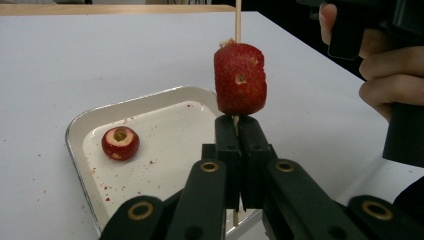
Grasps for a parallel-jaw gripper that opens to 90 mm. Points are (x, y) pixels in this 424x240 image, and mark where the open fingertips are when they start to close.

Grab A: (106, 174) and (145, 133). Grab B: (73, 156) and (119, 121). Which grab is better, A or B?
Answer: A

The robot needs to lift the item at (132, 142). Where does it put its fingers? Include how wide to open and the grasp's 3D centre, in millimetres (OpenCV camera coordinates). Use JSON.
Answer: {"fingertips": [[88, 155], [151, 143]], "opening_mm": 51, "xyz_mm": [-78, 25, 188]}

